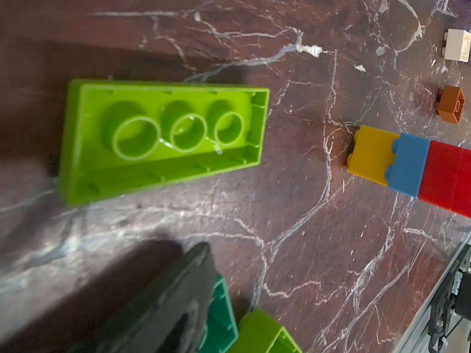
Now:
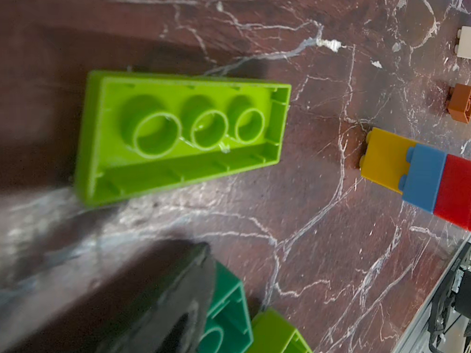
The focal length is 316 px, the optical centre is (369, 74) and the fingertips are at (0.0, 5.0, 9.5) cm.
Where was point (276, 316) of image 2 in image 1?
[265, 316]
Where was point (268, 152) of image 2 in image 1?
[249, 153]
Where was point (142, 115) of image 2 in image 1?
[122, 120]
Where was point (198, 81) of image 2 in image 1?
[175, 87]
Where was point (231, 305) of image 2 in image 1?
[215, 302]
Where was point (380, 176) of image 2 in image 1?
[367, 171]
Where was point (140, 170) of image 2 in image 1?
[122, 172]
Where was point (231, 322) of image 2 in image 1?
[215, 318]
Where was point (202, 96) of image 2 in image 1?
[181, 101]
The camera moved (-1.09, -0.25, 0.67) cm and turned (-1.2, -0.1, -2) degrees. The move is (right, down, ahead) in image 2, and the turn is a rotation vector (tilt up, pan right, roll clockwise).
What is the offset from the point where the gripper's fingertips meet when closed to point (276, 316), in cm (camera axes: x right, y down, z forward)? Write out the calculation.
Same point in image 1: (265, 316)
Lens distortion: small
Corrected for the turn = (265, 316) rotated by (1.2, 0.1, 2) degrees = (259, 302)
Parallax in x = 259 - 276 = -17 px
Pixels from centre = 259 - 369 = -110 px
Depth = (focal length × move right - pixels from centre × move ahead) / parallax = (316 × (-1.09) - (-110) × 0.67) / (-17) = (-344.44 - (-73.7)) / (-17) = -270.74 / (-17) = 15.9 cm
Right of the camera ≈ -4.7 cm
Down from the camera ≈ 11.4 cm
From the fingertips = (right, down, depth) - fingertips = (-4.7, 11.4, 15.9) - (0.0, 5.0, 9.5) = (-4.7, 6.4, 6.4) cm
Between the fingers? no
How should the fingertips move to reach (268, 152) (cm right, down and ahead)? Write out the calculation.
Same point in image 1: (249, 153)
Lens distortion: small
Corrected for the turn = (249, 153) rotated by (1.2, 0.1, 2) degrees = (248, 142)
Parallax in x = 248 - 268 = -20 px
Pixels from centre = 248 - 369 = -121 px
Depth = (focal length × move right - pixels from centre × move ahead) / parallax = (316 × (-1.09) - (-121) × 0.67) / (-20) = (-344.44 - (-81.07)) / (-20) = -263.37 / (-20) = 13.2 cm
Right of the camera ≈ -4.2 cm
Down from the camera ≈ 3.0 cm
From the fingertips = (right, down, depth) - fingertips = (-4.2, 3.0, 13.2) - (0.0, 5.0, 9.5) = (-4.2, -2.0, 3.7) cm
Between the fingers? no
